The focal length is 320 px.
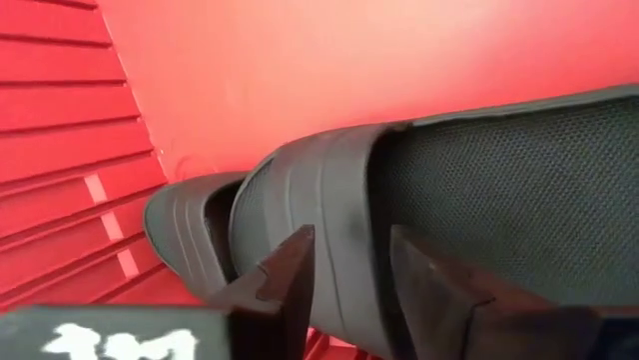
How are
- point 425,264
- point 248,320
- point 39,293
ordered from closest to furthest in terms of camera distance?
1. point 248,320
2. point 425,264
3. point 39,293

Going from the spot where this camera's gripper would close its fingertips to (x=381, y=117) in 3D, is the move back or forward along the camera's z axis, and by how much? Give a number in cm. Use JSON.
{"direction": "forward", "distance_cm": 6.1}

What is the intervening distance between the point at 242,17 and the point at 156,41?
0.263 ft

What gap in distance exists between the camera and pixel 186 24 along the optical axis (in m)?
0.21

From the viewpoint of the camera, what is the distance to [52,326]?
34 mm

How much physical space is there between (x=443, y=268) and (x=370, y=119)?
0.378 feet

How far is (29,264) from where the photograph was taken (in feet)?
0.61

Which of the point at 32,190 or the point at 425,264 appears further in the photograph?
the point at 32,190

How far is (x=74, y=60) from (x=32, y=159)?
0.254 feet

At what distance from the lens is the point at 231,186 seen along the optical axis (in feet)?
0.57

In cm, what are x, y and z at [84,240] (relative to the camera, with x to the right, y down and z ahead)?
(-15.4, 3.8, 20.7)

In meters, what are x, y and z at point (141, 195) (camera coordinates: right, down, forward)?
(-0.136, 0.010, 0.242)

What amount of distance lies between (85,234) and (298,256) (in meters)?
0.20

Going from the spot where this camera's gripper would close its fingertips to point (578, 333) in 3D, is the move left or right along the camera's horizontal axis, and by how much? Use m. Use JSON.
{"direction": "right", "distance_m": 0.019}

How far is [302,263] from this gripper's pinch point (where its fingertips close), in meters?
0.04

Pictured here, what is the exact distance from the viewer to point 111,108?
0.24 m

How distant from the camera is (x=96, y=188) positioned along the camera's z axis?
21.9cm

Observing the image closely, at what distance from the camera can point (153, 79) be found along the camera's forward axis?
0.791ft

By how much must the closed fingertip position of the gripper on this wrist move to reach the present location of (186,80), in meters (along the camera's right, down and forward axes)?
(-0.106, -0.091, 0.118)

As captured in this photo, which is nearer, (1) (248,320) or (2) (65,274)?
(1) (248,320)

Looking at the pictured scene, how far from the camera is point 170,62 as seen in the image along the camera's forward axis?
229 millimetres

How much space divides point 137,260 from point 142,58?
15.0 cm

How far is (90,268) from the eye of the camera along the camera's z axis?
20.6 centimetres

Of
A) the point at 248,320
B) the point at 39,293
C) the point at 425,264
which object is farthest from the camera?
the point at 39,293

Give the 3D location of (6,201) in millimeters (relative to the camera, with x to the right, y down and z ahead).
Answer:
(-181, 11, 183)

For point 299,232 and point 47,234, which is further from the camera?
point 47,234

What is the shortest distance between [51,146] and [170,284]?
120 millimetres
